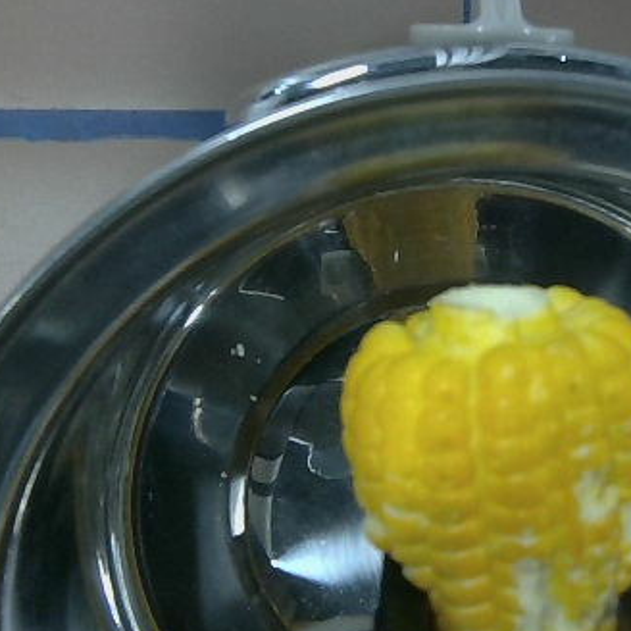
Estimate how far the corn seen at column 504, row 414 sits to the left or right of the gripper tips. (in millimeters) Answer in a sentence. The lateral offset of the corn from the gripper fingertips is 3 mm to the left.
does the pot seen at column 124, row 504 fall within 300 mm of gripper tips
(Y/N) Y
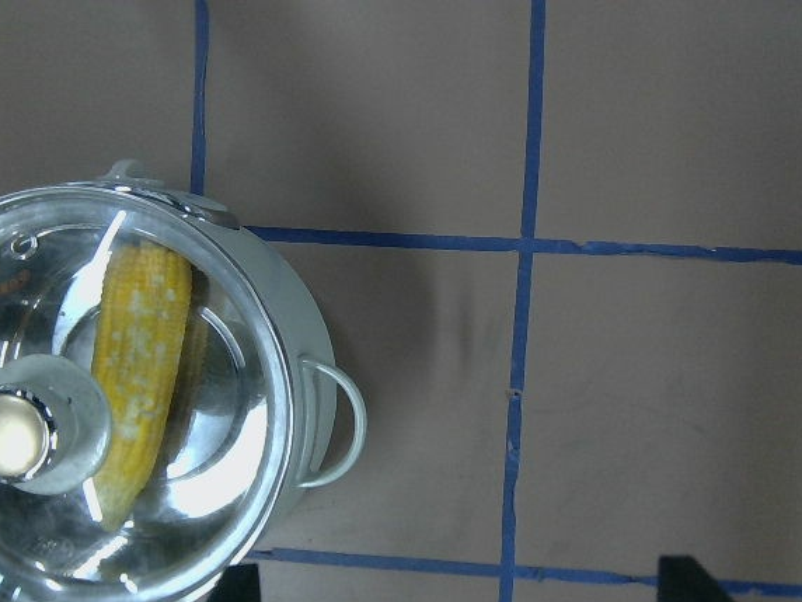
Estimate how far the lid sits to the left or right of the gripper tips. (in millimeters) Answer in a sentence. The lateral offset of the lid from the gripper fingertips is 182 mm to the left.
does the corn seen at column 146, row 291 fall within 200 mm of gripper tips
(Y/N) N
